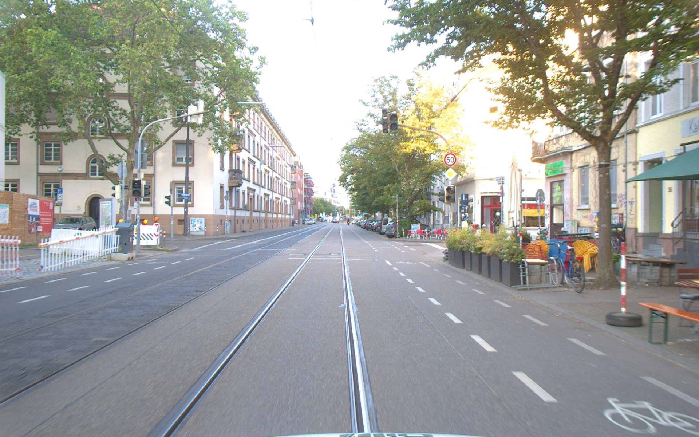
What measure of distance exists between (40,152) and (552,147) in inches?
1595

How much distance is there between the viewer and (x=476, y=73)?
45.5ft

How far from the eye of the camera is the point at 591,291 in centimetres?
1214

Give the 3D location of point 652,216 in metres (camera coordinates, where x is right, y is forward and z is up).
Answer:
(10.51, 20.77, -0.04)

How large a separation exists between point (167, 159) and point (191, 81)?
645cm

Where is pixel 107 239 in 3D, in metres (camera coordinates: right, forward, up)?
(-9.24, 21.92, -0.89)

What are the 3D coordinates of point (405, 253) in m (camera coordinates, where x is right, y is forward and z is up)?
(2.11, 24.54, -1.52)

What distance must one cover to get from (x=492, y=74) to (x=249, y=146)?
177 ft

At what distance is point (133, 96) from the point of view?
41.9 metres

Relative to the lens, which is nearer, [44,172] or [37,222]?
[37,222]

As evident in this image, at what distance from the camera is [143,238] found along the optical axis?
27.0m

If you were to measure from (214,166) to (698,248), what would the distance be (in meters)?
38.9

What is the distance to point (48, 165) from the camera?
158 ft

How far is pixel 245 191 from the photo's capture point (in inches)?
2532

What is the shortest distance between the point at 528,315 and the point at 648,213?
1386 centimetres

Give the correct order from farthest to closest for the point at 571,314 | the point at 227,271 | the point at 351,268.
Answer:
the point at 351,268 > the point at 227,271 > the point at 571,314

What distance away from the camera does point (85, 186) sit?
48.2 metres

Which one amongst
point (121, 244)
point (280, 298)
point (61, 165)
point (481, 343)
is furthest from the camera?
point (61, 165)

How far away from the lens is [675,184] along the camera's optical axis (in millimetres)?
19042

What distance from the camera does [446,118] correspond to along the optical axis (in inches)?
1763

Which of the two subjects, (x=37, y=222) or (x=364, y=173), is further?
(x=364, y=173)

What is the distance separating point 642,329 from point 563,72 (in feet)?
25.0

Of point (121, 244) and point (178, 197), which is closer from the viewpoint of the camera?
point (121, 244)
